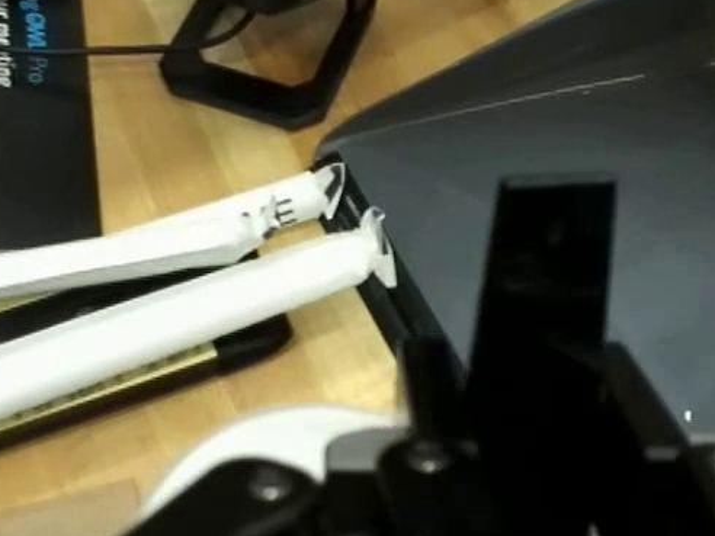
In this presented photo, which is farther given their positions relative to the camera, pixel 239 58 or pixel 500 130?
pixel 239 58

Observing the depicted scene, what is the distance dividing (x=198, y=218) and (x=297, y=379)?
0.200 ft

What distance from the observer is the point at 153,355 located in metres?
0.30

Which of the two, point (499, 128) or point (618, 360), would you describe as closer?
point (618, 360)

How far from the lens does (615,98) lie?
0.38 m

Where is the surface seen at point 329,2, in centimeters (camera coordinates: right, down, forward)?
(-1.1, -10.1, 40.9)

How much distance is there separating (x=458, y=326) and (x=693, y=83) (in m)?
0.13

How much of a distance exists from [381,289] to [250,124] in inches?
3.29

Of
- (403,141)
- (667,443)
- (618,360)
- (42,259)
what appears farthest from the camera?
(403,141)

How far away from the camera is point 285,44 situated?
39.9cm

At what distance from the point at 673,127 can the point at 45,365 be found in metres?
0.23

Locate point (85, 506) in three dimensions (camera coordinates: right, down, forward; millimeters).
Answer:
(-78, 68, 302)

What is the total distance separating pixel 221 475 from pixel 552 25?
26.3cm

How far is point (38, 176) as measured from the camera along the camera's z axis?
0.35 m

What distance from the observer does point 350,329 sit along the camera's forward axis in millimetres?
338

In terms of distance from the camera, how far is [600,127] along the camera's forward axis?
0.37 meters

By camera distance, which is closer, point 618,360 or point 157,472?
point 618,360

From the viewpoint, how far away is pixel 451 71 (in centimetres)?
35.5

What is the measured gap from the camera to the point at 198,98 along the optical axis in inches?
15.05

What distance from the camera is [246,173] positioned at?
37.0 cm

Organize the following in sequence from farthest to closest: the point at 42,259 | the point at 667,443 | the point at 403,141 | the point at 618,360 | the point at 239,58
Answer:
the point at 239,58
the point at 403,141
the point at 42,259
the point at 618,360
the point at 667,443

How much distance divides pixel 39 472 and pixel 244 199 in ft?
0.35

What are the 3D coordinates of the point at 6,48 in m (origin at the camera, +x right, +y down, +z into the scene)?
(-0.124, -0.077, 0.374)
